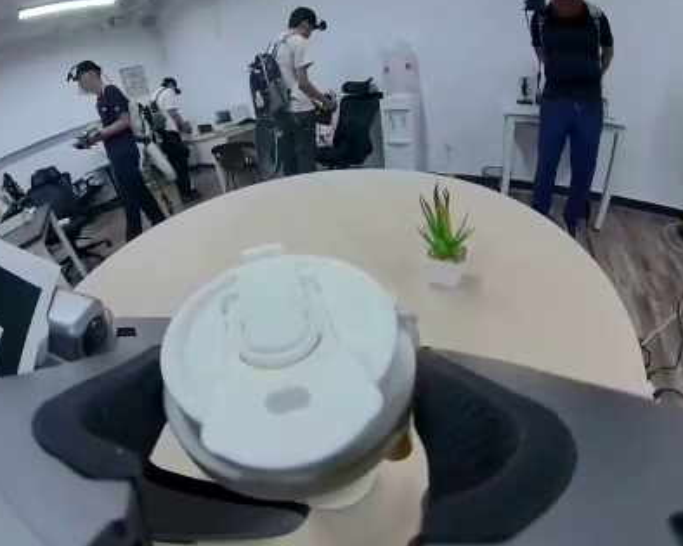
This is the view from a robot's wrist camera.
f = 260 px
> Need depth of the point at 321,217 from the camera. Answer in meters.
0.544
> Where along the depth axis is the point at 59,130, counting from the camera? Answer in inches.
81.7
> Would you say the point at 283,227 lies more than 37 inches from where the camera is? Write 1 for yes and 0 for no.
0
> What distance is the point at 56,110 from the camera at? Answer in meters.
1.909
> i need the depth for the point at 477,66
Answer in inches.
65.6
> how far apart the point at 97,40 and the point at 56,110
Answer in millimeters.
1372
